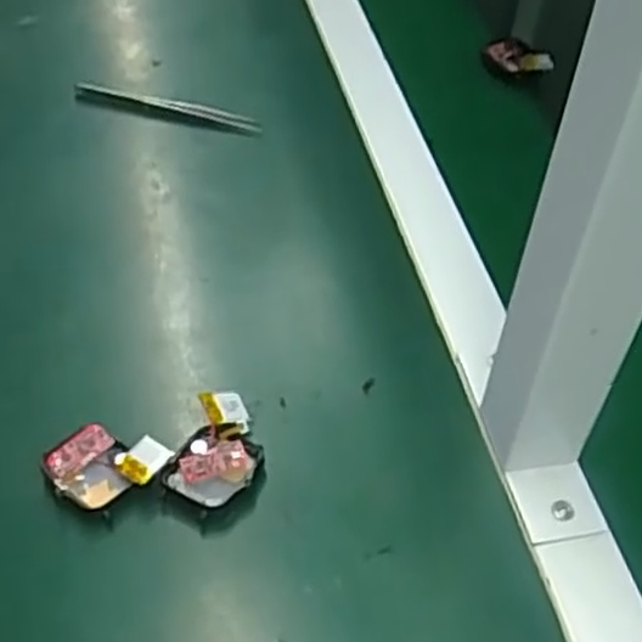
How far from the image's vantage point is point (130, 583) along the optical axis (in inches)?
15.17

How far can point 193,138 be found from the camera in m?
0.602

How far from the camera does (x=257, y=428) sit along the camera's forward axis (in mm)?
440

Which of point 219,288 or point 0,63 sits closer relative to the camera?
point 219,288

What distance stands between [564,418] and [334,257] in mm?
181

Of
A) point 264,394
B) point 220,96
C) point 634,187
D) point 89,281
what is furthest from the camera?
point 220,96

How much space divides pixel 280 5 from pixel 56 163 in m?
0.255

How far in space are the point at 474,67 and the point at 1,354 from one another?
0.442m

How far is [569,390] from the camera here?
1.261 feet

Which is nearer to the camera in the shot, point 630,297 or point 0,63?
point 630,297

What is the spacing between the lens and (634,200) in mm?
308

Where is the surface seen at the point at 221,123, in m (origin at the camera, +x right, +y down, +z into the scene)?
(-0.066, -0.132, 0.609)

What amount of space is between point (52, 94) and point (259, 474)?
1.139 feet

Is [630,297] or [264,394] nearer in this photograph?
[630,297]

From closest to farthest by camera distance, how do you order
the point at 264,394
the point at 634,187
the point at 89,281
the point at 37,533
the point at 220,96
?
the point at 634,187, the point at 37,533, the point at 264,394, the point at 89,281, the point at 220,96

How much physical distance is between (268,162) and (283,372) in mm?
183

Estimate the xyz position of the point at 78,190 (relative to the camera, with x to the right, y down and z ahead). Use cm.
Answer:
(-15.0, -8.0, 56.1)

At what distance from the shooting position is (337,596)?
1.248 feet

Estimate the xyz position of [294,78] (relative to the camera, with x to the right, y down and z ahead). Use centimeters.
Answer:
(-1.8, -17.4, 65.5)

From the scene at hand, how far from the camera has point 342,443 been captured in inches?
17.28

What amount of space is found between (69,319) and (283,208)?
0.149 m

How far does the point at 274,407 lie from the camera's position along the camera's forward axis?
450 mm

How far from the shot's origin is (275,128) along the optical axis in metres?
0.613
